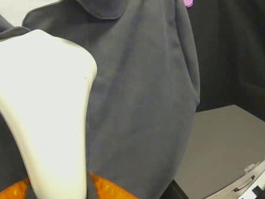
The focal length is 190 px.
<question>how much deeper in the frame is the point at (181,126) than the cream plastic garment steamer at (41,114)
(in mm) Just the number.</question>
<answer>214</answer>
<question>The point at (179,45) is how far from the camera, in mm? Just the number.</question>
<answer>288</answer>
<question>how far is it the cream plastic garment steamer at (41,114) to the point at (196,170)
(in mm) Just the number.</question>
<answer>403</answer>
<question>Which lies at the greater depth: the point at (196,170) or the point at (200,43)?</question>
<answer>point at (200,43)</answer>
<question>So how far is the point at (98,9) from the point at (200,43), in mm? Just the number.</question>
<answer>1341</answer>
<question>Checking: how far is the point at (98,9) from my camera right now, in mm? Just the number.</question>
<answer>186</answer>
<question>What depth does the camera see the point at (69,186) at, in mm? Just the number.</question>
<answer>106</answer>
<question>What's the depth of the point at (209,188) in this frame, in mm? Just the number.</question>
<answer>352</answer>
